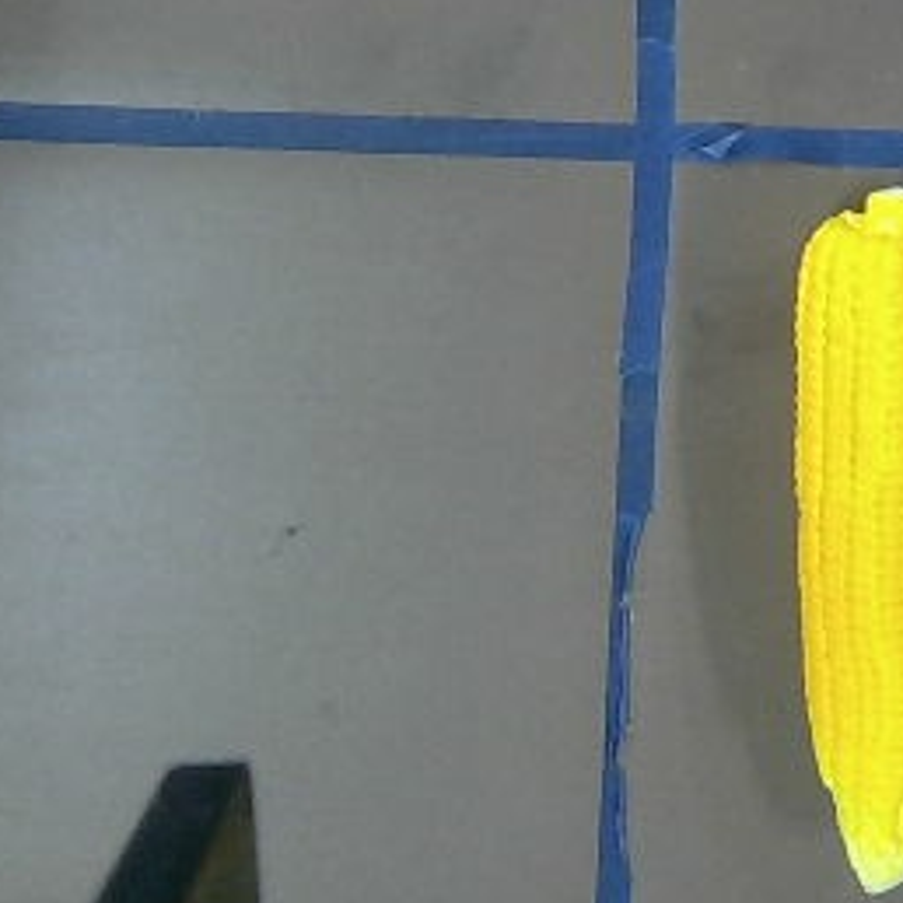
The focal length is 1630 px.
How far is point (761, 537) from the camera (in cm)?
43.8
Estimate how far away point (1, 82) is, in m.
0.416
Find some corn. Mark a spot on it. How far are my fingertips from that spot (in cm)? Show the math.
Where the fingertips would meet: at (719, 800), depth ≈ 16.0 cm
Corn: at (897, 306), depth ≈ 38.5 cm
Forward = object depth - fingertip depth = 38.5 - 16.0 = 22.5 cm
Right of the fingertips ≈ 5.9 cm
Down from the fingertips ≈ -3.6 cm
Straight-line distance = sqrt(forward^2 + right^2 + down^2) = sqrt(22.5^2 + 5.9^2 + (-3.6)^2) = 23.5 cm
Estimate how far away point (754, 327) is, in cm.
42.9
